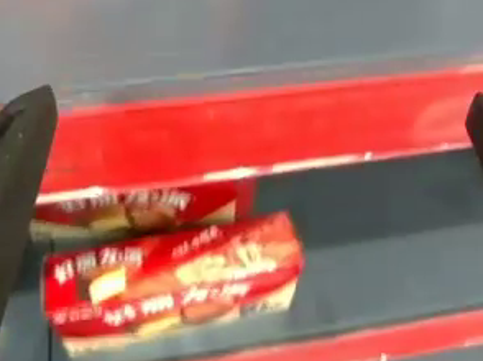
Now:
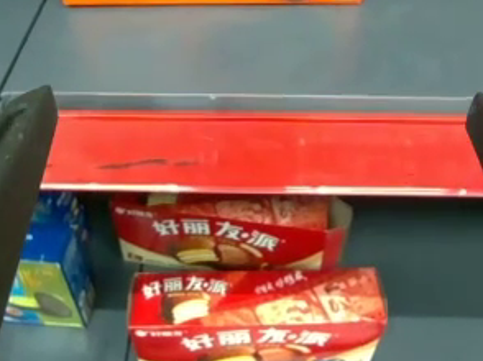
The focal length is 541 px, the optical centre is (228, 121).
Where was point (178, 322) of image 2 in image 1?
[96, 299]
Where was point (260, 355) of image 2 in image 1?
[185, 313]
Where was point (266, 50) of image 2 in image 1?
[144, 24]
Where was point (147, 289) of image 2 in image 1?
[59, 270]
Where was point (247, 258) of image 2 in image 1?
[160, 219]
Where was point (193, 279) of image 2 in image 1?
[106, 252]
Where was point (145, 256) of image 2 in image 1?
[55, 233]
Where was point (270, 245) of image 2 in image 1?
[182, 203]
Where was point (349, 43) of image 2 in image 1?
[234, 6]
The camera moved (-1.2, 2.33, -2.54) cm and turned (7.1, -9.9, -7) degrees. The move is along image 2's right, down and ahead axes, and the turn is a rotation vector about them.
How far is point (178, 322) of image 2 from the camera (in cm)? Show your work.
Match in image 1: (96, 299)
Lens distortion: small
Without the rotation = (96, 299) rotated by (-7.1, 9.9, 7) degrees = (163, 358)
Shift in y = 358 - 322 = 36 px
Pixels from centre = 358 - 121 = 237 px
Depth = (focal length × move down - pixels from centre × move ahead) / shift = (541 × 2.33 - 237 × (-2.54)) / 36 = (1260.53 - (-601.98)) / 36 = 1862.51 / 36 = 51.7 cm
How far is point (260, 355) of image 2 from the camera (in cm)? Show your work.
Match in image 1: (185, 313)
Lens distortion: small
Without the rotation = (185, 313) rotated by (-7.1, 9.9, 7) degrees = (250, 390)
Shift in y = 390 - 355 = 35 px
Pixels from centre = 390 - 121 = 269 px
Depth = (focal length × move down - pixels from centre × move ahead) / shift = (541 × 2.33 - 269 × (-2.54)) / 35 = (1260.53 - (-683.26)) / 35 = 1943.79 / 35 = 55.5 cm
